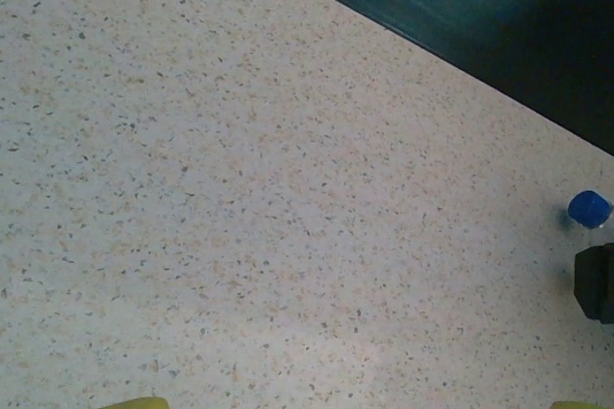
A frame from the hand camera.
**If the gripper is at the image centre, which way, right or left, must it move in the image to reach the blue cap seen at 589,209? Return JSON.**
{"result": "right"}

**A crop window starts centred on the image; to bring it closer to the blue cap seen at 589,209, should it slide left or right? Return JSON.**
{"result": "right"}

